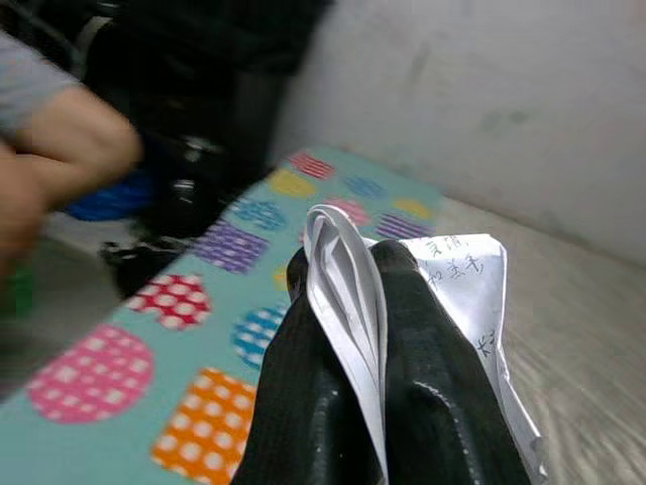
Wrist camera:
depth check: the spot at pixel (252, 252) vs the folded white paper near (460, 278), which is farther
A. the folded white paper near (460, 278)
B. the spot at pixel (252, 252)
B
